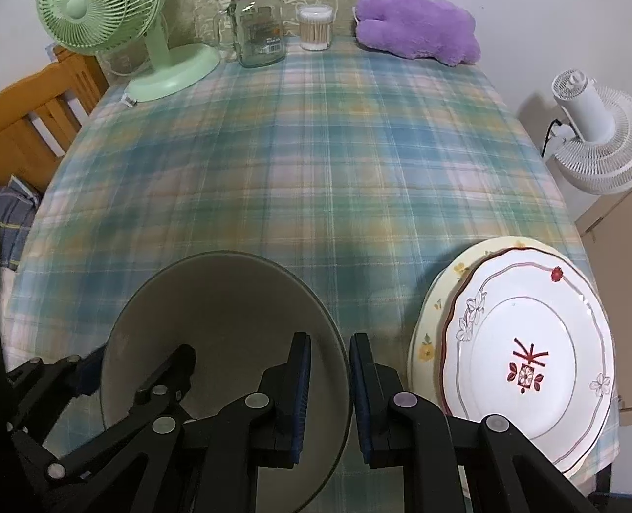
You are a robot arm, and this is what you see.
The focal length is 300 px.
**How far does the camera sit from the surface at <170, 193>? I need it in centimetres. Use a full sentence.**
The camera is separated from the surface at <170, 193> by 28.0 centimetres.

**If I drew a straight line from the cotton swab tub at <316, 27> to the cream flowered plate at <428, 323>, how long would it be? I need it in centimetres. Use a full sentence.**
Going straight from the cotton swab tub at <316, 27> to the cream flowered plate at <428, 323> covers 45.8 centimetres.

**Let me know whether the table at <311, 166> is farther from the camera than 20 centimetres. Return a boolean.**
True

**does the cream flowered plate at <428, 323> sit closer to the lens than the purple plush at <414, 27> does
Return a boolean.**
True

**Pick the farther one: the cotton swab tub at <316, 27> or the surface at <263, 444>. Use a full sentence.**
Of the cotton swab tub at <316, 27> and the surface at <263, 444>, the more distant from the viewpoint is the cotton swab tub at <316, 27>.

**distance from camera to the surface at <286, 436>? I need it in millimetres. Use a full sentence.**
The distance between the lens and the surface at <286, 436> is 64 millimetres.

